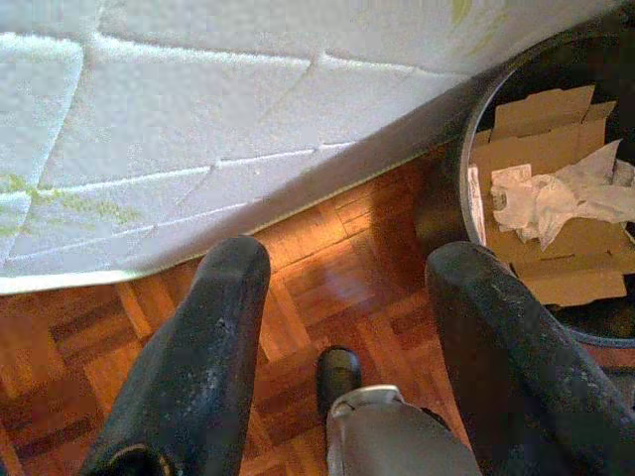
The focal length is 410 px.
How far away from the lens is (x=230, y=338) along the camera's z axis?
0.211 ft

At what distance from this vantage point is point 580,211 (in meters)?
0.460

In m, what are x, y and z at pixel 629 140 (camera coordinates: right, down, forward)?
(0.327, -0.104, 0.417)

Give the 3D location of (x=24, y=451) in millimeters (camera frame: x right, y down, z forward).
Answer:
(-475, 343, 641)

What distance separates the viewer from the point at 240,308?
72 millimetres

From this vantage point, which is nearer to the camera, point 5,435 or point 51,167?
point 51,167

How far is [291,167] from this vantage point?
352 millimetres

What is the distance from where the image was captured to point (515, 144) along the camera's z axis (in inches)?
17.46

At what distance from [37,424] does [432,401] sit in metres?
0.634

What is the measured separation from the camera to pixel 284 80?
18.3 cm

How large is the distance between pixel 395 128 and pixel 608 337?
30.1 cm

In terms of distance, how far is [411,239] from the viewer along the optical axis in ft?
2.071

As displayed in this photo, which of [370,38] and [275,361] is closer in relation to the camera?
[370,38]

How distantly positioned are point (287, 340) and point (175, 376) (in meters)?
0.584

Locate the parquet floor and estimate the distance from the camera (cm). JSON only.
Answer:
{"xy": [317, 269], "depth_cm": 63.0}

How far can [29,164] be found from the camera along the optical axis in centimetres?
15.4

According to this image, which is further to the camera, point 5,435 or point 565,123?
point 5,435

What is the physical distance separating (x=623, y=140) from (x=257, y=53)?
441 mm
